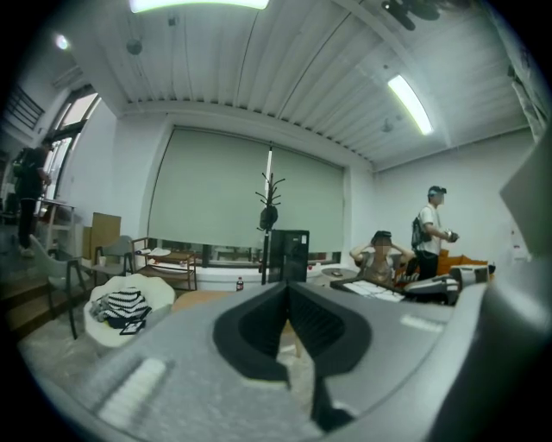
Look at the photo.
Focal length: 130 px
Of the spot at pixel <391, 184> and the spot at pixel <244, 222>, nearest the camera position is the spot at pixel <244, 222>.
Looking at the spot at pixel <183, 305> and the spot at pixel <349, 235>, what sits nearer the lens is the spot at pixel <183, 305>.
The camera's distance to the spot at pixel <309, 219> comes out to 2.25 m.
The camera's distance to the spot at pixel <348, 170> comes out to 2.54 m.
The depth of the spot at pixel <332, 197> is 2.49 m.
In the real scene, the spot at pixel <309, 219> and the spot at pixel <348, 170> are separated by 1.47 m, point to point.
